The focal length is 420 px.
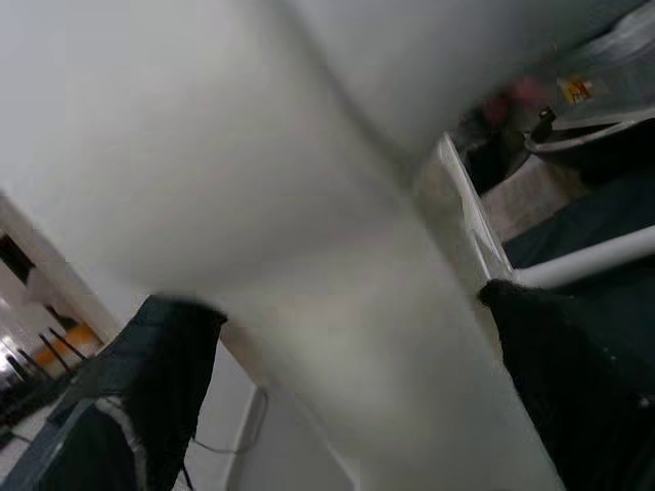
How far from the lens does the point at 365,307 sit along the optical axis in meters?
0.075

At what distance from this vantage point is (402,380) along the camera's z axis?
0.081 meters

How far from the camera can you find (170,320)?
70 mm

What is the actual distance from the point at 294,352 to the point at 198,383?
1.9cm

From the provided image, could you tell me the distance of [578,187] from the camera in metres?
0.874

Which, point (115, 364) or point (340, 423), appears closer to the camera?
point (115, 364)

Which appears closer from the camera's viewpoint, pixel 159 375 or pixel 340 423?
pixel 159 375

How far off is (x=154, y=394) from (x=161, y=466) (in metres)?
0.013

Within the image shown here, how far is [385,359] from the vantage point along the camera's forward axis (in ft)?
0.261

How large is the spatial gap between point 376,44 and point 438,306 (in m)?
0.047

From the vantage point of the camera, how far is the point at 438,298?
3.09 inches

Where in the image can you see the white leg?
[306, 205]

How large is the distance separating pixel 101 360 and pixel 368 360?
0.046m

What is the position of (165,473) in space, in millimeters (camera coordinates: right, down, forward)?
(-27, 37, 67)

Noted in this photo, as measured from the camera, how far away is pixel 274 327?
0.261ft

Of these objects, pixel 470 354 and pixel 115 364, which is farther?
pixel 470 354

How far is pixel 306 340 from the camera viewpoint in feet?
0.262

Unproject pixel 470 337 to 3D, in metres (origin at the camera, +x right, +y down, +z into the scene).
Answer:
(0.028, 0.018, 0.083)
